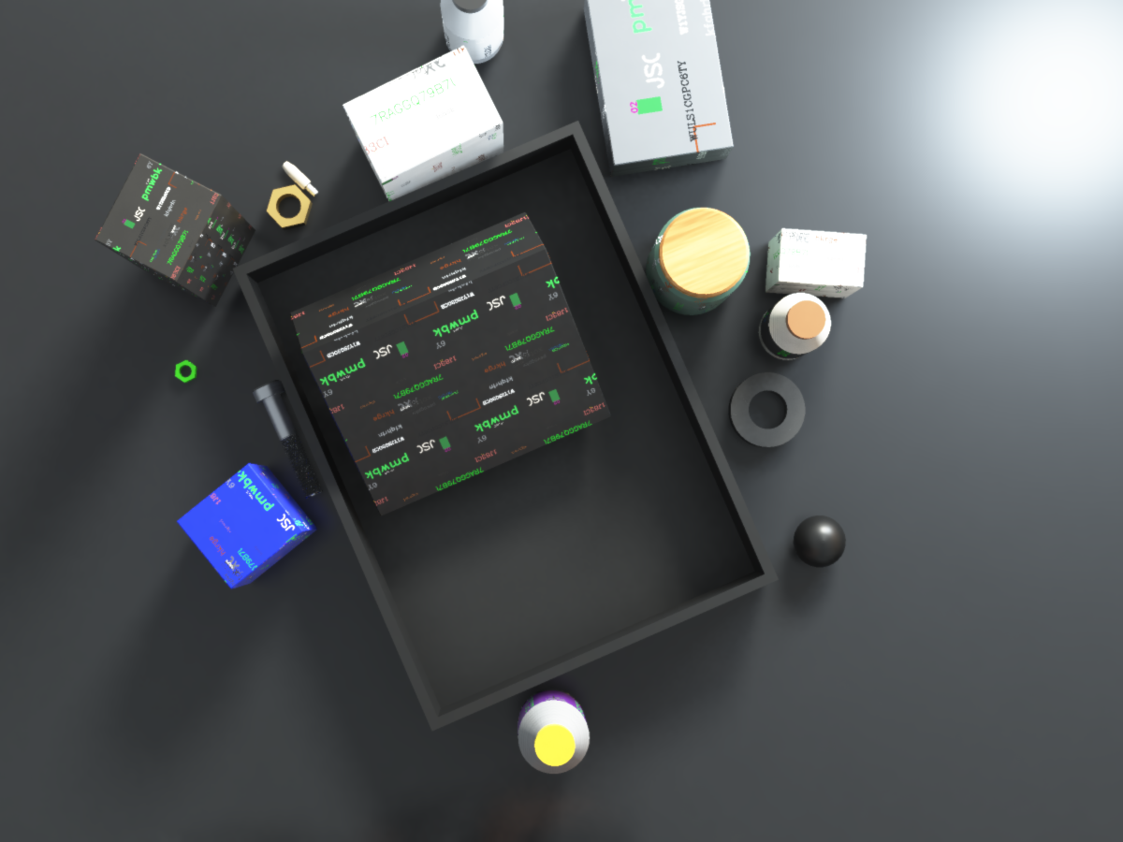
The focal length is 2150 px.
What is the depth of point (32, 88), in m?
1.791
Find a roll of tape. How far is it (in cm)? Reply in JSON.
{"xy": [789, 402], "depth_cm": 177.5}
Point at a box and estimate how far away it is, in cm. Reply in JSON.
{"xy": [247, 525], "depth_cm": 165.9}
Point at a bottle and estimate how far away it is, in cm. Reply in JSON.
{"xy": [794, 326], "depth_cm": 167.3}
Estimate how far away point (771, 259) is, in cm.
176.6
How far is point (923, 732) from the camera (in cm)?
178.6
